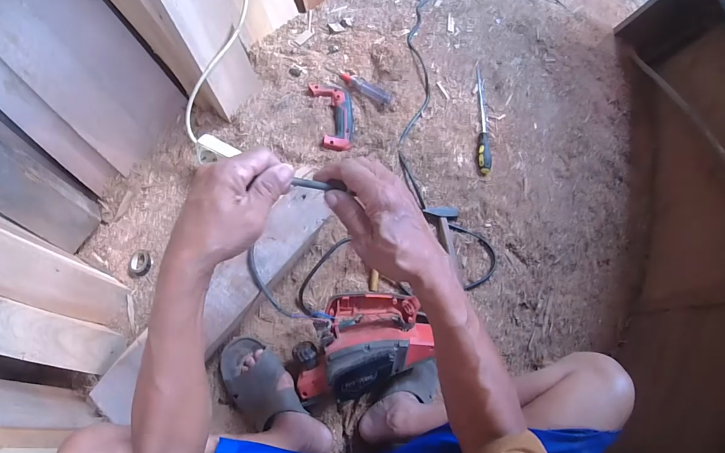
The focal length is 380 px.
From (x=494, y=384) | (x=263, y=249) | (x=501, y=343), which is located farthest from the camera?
(x=501, y=343)

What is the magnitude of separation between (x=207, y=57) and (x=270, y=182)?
1.473 feet

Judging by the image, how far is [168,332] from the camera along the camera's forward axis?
279 millimetres

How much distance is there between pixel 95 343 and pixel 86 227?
268 millimetres

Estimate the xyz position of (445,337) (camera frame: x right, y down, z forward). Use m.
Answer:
(0.086, 0.107, 0.358)

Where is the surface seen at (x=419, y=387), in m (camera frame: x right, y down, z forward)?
(0.109, 0.275, 0.610)

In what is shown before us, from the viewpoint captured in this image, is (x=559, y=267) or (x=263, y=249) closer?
(x=263, y=249)

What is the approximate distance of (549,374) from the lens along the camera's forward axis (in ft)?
1.405

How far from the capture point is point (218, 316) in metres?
0.564

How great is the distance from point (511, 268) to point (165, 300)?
70.0cm

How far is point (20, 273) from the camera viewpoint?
39.3 centimetres

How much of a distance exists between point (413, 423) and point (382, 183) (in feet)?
1.330

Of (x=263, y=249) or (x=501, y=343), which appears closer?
(x=263, y=249)

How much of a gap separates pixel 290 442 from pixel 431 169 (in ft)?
1.939

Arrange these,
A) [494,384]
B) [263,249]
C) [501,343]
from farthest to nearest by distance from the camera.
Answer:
[501,343]
[263,249]
[494,384]

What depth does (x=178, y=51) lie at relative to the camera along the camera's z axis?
59.0 centimetres

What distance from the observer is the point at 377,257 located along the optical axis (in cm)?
34.7

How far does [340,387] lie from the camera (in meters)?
0.545

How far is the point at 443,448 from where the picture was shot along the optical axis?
1.563 feet

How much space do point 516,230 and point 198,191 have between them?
2.278ft

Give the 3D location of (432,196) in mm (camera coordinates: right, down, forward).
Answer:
(147, -63, 776)

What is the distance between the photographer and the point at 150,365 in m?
0.279

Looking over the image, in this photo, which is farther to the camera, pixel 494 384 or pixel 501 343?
pixel 501 343
